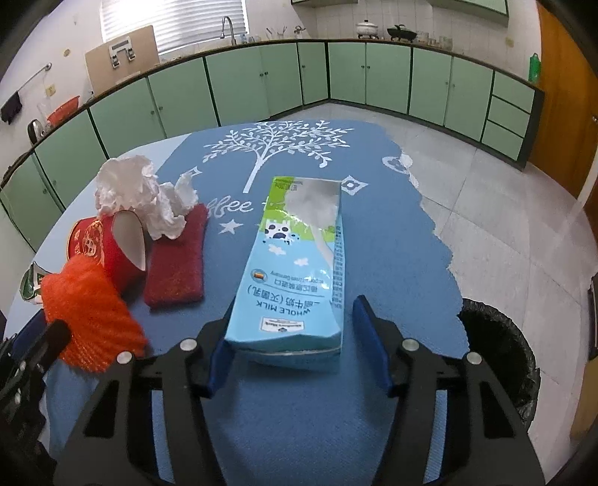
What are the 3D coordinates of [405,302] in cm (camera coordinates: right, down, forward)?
(6.2, 3.4, 12.2)

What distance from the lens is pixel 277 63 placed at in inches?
58.55

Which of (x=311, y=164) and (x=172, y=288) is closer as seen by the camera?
(x=172, y=288)

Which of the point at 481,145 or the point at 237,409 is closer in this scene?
the point at 237,409

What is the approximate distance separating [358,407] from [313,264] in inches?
3.13

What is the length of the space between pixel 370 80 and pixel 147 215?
230.9 centimetres

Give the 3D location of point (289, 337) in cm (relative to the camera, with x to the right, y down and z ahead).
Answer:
(-0.4, 3.5, 8.3)

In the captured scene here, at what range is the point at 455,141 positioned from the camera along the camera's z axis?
140.9cm

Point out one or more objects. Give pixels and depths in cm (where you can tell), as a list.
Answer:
- light-blue whole-milk carton (295, 269): 11.9 cm
- black-bagged bin (497, 354)

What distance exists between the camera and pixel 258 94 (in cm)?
156.7

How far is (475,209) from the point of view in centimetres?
87.1

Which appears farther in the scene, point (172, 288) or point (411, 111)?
point (411, 111)

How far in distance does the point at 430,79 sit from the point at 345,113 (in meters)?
0.87

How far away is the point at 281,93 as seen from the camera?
171.2cm

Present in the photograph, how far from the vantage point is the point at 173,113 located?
1194 millimetres

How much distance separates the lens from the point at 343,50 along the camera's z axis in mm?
1611

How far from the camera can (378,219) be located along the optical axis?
167 mm

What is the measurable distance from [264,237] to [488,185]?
4.907ft
